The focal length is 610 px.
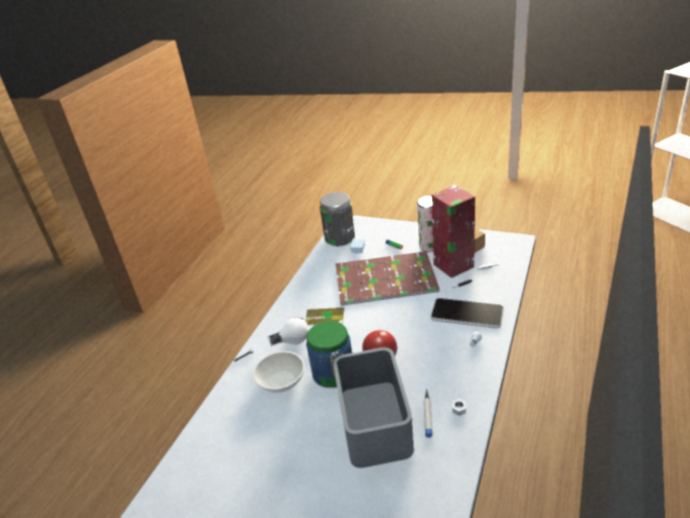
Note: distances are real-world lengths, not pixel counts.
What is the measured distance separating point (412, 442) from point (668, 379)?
1.255m

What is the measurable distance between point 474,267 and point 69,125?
1.400 m

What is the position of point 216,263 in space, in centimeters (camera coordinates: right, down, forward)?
(-56.6, 2.1, 269.0)

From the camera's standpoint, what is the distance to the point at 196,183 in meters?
2.663

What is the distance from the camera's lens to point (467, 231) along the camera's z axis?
136.7 centimetres

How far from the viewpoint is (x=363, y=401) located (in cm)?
113.7

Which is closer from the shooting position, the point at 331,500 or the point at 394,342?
the point at 331,500

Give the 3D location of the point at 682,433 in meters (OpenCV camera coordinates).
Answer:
(0.973, 0.502, 1.713)

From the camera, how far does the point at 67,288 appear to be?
2660mm

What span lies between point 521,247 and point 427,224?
244 millimetres

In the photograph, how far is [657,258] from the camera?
7.794 ft

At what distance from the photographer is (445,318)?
1293mm

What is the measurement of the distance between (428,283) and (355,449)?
50.8cm

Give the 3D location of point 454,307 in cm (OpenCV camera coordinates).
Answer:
(24.0, 10.7, 131.6)

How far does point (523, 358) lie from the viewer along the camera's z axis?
2.022 metres

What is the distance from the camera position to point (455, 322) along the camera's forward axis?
1282 mm

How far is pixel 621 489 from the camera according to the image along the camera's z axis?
77.3 cm

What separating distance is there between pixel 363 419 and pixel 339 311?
316 millimetres

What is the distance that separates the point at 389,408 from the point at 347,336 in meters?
0.153
